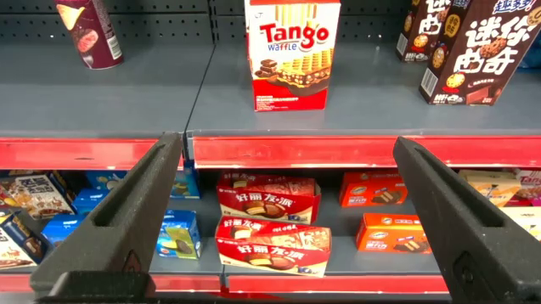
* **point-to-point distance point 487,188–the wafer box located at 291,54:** 503 millimetres
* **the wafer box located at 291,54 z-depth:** 316 millimetres
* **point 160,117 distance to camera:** 367 millimetres
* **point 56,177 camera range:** 597 millimetres
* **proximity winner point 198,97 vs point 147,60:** point 198,97
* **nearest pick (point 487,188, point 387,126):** point 387,126
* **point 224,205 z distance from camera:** 664 millimetres
